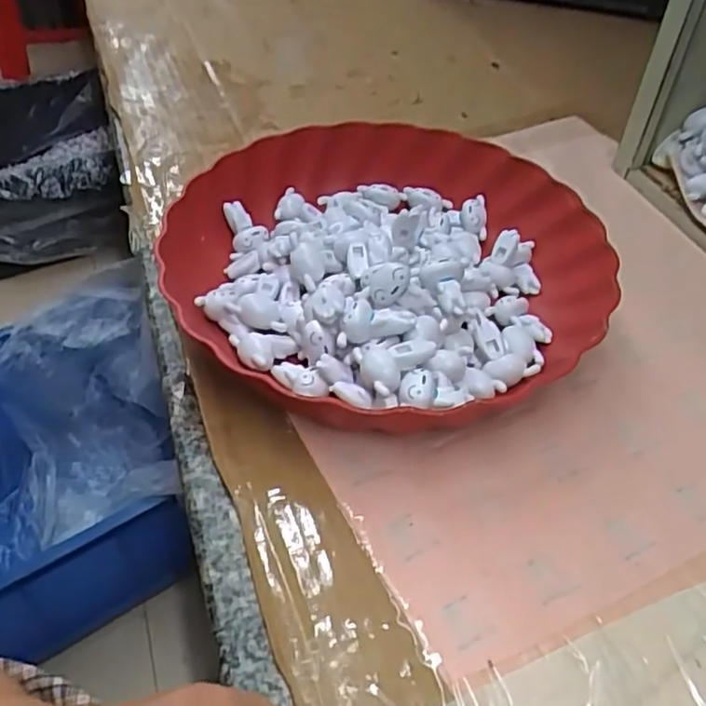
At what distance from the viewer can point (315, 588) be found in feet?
0.924

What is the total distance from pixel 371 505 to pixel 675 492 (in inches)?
5.87

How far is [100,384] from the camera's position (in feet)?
3.766

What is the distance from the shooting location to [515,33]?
731 mm

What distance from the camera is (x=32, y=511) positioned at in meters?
1.041

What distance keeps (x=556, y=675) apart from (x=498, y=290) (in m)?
0.212

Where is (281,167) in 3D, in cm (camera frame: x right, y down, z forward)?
(-4.6, -12.1, 43.6)

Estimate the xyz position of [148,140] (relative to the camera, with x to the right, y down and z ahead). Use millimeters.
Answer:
(-159, -166, 520)

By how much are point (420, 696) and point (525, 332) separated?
0.198 metres

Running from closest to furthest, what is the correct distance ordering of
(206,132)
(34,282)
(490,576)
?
(490,576) < (206,132) < (34,282)

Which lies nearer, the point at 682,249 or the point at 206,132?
the point at 682,249

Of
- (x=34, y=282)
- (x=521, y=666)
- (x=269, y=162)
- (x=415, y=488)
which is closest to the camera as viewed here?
(x=521, y=666)

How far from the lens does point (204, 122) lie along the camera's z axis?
551mm

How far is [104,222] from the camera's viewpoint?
150.7 centimetres

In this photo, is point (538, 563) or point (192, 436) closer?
point (538, 563)

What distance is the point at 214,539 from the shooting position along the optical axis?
0.301 meters

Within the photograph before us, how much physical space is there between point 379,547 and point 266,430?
0.265 ft

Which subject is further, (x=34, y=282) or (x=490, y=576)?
(x=34, y=282)

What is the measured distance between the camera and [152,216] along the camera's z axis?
1.502 feet

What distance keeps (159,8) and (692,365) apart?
672 mm

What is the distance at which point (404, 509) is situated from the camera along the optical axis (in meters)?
0.307

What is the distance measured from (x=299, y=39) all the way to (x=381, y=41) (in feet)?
0.290

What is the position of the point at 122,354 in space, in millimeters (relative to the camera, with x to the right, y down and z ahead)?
(-380, 2, 1102)
